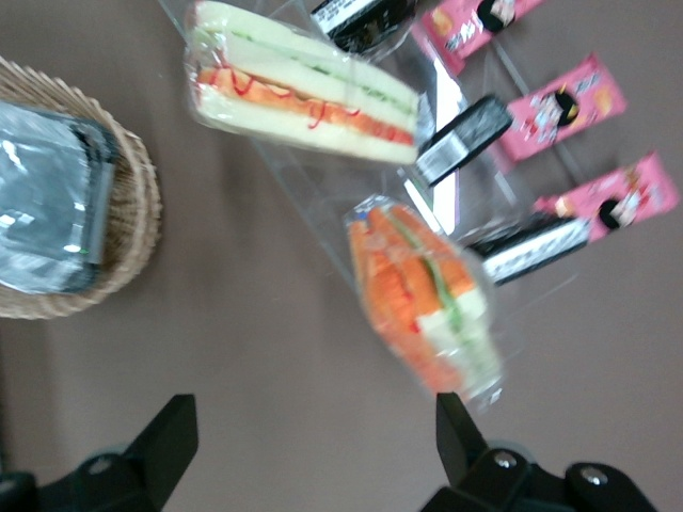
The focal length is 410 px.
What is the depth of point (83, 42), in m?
0.425
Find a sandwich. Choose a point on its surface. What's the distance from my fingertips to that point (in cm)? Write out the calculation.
Where the fingertips would meet: at (320, 397), depth ≈ 15.5 cm
Sandwich: at (269, 80), depth ≈ 19.3 cm
Forward = object depth - fingertip depth = 19.3 - 15.5 = 3.8 cm
Right of the fingertips ≈ -2.6 cm
Down from the fingertips ≈ -13.6 cm
Total distance = √(forward² + right² + down²) = √(3.8² + (-2.6)² + (-13.6)²) = 14.4 cm
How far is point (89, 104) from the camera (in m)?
0.374
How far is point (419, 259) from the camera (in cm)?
20.6
